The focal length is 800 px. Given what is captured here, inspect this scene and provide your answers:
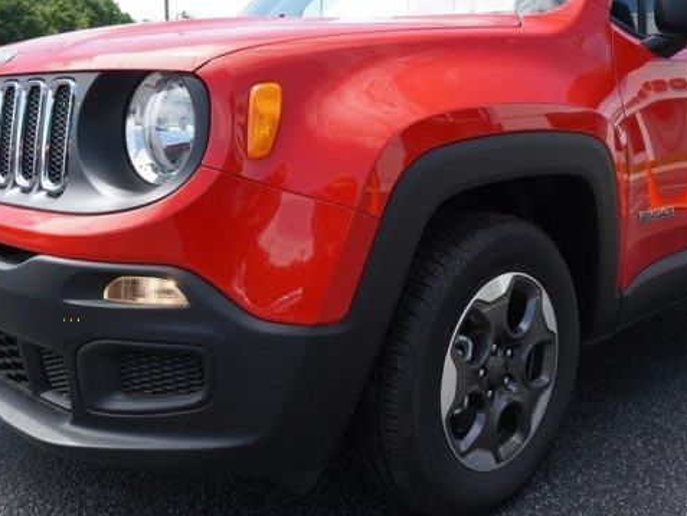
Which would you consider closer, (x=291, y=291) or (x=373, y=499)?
(x=291, y=291)

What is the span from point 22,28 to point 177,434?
8067 centimetres

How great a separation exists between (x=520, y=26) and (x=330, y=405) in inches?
43.5

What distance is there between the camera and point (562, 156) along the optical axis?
203 cm

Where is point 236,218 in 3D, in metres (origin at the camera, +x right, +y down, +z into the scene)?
(-0.20, -0.08, 1.52)

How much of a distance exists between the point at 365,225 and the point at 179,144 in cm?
40

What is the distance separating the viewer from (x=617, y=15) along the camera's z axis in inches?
93.2

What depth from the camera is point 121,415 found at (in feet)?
5.36

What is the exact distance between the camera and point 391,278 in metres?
1.68

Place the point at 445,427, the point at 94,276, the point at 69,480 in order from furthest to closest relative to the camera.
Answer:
the point at 69,480
the point at 445,427
the point at 94,276

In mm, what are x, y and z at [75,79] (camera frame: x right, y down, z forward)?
(-569, -378, 1705)

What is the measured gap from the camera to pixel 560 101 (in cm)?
205

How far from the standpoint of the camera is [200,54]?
159 cm

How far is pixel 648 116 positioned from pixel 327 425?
4.57 feet

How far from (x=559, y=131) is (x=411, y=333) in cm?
69

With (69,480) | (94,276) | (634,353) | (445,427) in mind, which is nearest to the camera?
(94,276)

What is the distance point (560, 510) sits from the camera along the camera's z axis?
206 cm

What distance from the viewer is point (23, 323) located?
1.67 meters

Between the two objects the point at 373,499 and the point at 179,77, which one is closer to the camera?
the point at 179,77

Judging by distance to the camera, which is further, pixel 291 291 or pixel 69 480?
pixel 69 480

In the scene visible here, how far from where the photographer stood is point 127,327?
1.56 meters

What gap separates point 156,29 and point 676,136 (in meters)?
1.60

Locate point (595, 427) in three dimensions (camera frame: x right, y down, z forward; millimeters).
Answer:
(818, 549, 2602)
